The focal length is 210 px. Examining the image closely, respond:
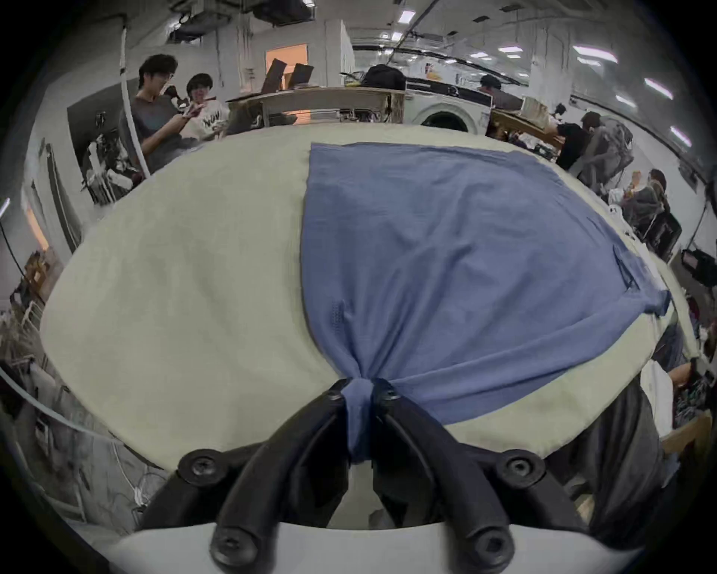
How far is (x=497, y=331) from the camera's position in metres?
0.151

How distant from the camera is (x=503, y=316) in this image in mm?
157

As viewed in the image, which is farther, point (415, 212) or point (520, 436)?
point (415, 212)

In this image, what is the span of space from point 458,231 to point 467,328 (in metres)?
0.110

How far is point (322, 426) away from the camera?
0.073 meters

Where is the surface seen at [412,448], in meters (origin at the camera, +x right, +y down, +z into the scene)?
(0.020, 0.061, 0.064)

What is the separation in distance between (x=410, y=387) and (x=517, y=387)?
0.100m

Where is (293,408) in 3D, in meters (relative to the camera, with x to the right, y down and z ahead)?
(-0.040, 0.074, 0.113)

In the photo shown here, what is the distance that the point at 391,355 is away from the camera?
0.141m

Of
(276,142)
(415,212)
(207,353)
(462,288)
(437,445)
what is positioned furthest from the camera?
(276,142)

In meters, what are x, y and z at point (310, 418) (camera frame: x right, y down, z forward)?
(-0.020, 0.054, 0.076)

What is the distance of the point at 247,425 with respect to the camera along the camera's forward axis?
10.5 cm

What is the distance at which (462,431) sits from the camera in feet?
0.402

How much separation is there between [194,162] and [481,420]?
596 millimetres

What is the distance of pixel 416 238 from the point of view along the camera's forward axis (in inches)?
7.83

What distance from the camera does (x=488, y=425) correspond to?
0.121 metres

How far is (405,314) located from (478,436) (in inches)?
4.46

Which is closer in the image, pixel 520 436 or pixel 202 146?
pixel 520 436

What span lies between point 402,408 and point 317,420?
36 millimetres

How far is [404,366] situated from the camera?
0.453 feet

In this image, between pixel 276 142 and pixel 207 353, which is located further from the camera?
pixel 276 142

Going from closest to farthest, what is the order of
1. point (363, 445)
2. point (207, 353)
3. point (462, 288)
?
1. point (363, 445)
2. point (207, 353)
3. point (462, 288)
